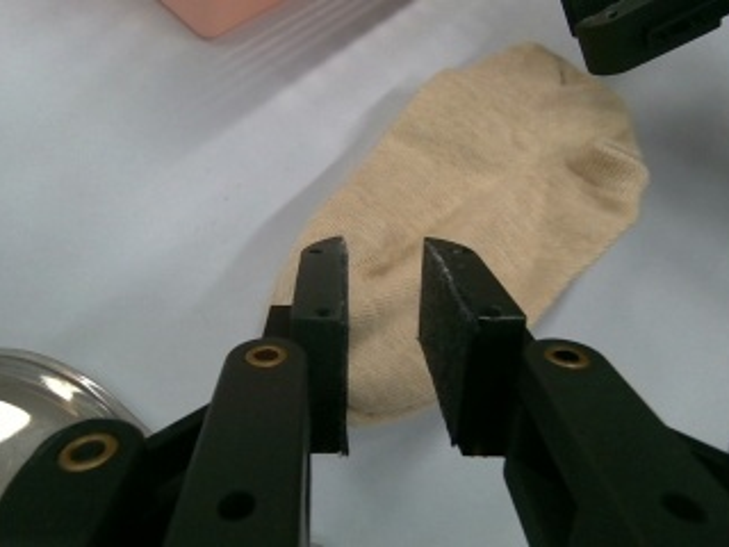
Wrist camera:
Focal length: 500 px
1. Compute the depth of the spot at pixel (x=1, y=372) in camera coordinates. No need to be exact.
The depth is 11 centimetres.
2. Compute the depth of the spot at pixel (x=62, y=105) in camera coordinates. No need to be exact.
The depth is 15 centimetres.
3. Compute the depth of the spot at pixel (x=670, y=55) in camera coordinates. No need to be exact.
The depth is 27 centimetres.
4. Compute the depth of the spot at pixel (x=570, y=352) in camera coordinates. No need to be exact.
The depth is 7 centimetres.
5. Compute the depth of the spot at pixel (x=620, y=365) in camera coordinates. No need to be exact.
The depth is 18 centimetres.
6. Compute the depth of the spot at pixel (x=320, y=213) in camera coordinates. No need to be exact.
The depth is 16 centimetres.
